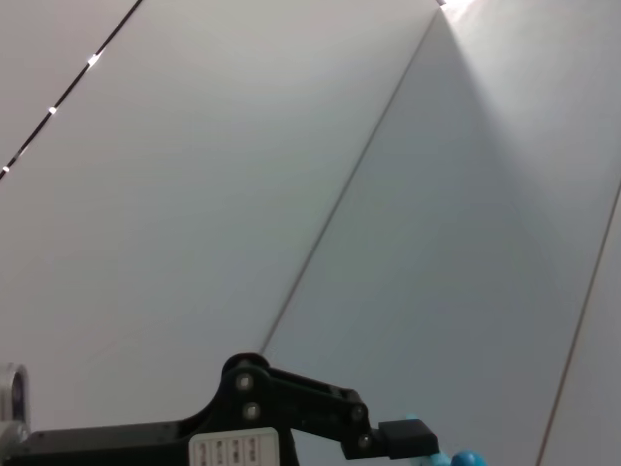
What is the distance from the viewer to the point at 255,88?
32.51 inches

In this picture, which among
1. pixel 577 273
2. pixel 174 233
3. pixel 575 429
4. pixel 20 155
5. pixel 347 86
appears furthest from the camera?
pixel 347 86

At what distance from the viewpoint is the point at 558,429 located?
0.481 meters

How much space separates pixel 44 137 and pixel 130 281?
186mm

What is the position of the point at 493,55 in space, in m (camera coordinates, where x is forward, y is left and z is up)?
(0.842, -0.253, 0.246)

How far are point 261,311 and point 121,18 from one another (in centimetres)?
40.6

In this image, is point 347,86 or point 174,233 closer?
point 174,233

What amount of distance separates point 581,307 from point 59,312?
530 mm

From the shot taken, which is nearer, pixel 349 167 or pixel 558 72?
pixel 558 72

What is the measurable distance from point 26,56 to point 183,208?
239 mm

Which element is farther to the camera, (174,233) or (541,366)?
(174,233)

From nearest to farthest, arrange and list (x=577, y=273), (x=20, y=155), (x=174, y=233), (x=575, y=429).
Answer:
(x=575, y=429) < (x=577, y=273) < (x=20, y=155) < (x=174, y=233)

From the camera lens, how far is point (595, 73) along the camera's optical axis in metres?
0.681

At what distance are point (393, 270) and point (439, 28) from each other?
475 mm

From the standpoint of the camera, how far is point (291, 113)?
0.859m

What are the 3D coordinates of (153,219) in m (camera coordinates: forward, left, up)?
(0.742, 0.191, 0.016)

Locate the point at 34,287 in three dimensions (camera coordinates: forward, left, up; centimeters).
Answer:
(65.8, 29.5, -5.8)

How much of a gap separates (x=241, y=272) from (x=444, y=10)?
57.0 cm

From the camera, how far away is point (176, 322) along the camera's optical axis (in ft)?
2.475

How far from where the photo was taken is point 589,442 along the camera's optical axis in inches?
18.04

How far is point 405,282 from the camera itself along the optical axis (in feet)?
2.325

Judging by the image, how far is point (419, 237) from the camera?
737 mm

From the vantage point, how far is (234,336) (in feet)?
2.633
